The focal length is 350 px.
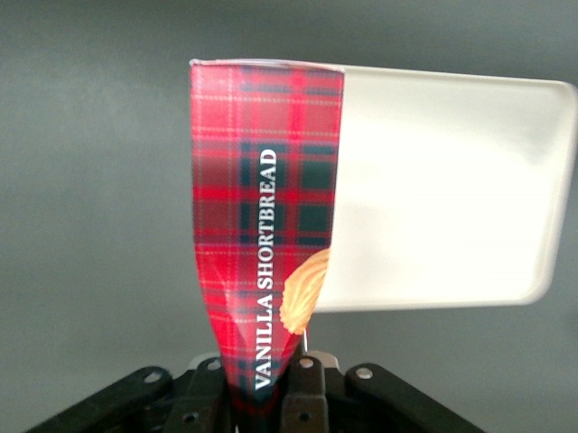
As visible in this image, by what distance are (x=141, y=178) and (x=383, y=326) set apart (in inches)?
12.99

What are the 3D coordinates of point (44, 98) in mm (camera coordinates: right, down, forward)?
(-236, -117, 332)

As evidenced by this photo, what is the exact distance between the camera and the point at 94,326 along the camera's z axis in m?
0.39

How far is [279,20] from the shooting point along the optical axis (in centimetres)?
34.7

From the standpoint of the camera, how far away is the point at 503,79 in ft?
1.28

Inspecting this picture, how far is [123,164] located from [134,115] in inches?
1.97

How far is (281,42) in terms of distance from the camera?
35.1cm

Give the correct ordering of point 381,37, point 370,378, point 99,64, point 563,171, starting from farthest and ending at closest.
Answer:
point 563,171
point 381,37
point 99,64
point 370,378

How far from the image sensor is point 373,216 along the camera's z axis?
401 mm

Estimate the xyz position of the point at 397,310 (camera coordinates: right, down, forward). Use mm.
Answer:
(132, 111, 434)

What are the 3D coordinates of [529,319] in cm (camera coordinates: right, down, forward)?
(31.6, 13.1, 46.2)

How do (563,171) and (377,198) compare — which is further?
(563,171)

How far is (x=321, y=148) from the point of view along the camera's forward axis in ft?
0.29

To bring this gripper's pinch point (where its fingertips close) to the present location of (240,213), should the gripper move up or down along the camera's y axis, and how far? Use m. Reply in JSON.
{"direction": "up", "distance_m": 0.054}

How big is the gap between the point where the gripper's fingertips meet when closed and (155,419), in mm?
66

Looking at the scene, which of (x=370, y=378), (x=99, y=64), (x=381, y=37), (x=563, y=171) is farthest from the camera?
(x=563, y=171)

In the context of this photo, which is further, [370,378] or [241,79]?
[370,378]

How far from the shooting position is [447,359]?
1.505 ft

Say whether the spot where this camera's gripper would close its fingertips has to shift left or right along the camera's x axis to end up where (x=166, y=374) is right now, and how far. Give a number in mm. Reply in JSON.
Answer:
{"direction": "left", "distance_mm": 28}

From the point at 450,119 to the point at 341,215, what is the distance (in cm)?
16.1

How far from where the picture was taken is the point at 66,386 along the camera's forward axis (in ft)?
1.29

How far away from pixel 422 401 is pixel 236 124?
0.290 ft

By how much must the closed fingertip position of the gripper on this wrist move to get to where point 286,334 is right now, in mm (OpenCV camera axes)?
(11, -21, -66)

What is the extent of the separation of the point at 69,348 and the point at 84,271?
0.305 feet

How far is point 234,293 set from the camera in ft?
0.31

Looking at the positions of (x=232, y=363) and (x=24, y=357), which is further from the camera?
(x=24, y=357)

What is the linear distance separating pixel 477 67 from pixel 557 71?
0.10 m
